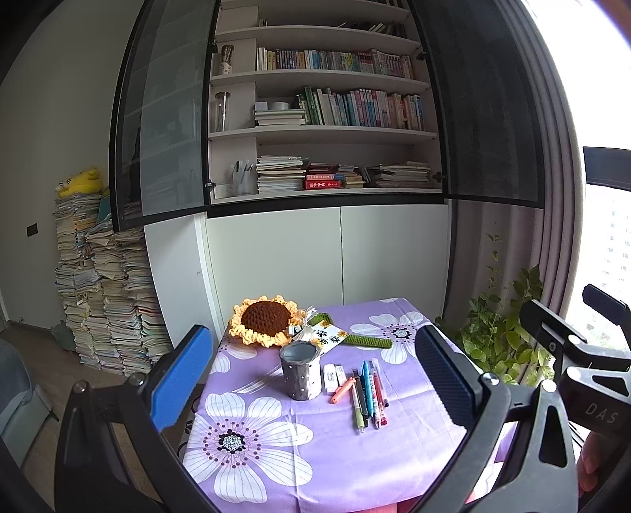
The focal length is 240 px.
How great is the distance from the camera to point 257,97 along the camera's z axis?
2.946ft

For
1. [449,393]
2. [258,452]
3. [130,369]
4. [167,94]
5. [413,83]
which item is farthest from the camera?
[130,369]

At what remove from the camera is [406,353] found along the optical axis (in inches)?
19.97

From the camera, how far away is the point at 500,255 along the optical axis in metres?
0.749

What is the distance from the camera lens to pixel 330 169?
1.027m

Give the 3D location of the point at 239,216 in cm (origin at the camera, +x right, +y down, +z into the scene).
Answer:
(-28.7, -15.5, 85.4)

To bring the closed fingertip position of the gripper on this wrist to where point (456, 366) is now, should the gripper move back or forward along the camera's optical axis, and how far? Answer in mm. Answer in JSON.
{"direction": "back", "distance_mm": 58}

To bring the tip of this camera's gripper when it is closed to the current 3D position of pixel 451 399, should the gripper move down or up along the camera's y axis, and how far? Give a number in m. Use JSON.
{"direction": "down", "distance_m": 0.019}

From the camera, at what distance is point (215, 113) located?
0.787 meters

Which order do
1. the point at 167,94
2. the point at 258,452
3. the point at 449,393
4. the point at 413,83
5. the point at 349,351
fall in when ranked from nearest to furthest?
1. the point at 449,393
2. the point at 258,452
3. the point at 349,351
4. the point at 167,94
5. the point at 413,83

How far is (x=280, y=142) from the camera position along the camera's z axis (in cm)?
103.8

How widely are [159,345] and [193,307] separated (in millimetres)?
385

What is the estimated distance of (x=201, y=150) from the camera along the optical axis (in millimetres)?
756

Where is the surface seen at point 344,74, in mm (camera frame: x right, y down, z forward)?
(118, -786, 814)

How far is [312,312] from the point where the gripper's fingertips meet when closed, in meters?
0.516

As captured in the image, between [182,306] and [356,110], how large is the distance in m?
1.130

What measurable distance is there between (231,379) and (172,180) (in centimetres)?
71.7

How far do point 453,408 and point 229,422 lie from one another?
0.404 m

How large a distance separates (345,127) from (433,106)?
1.540 feet

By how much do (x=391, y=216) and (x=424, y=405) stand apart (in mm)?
746

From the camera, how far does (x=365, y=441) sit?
29.3 cm

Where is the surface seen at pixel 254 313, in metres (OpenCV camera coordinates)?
(-0.159, 0.142, 0.591)

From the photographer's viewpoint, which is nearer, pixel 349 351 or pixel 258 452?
pixel 258 452

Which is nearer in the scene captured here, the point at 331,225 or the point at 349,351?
the point at 349,351

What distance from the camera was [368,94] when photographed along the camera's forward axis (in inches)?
36.83

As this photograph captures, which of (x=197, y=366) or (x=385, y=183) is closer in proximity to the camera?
(x=197, y=366)

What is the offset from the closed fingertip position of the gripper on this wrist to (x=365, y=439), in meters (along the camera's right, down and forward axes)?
(0.077, 0.251, 0.167)
